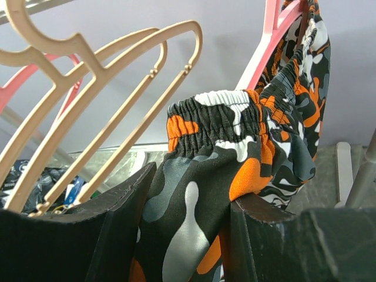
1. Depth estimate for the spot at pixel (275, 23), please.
16.8 centimetres
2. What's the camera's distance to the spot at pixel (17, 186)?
24.5 centimetres
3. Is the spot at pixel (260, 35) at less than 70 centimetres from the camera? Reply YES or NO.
YES
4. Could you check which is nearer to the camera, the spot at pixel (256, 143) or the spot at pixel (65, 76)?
the spot at pixel (256, 143)
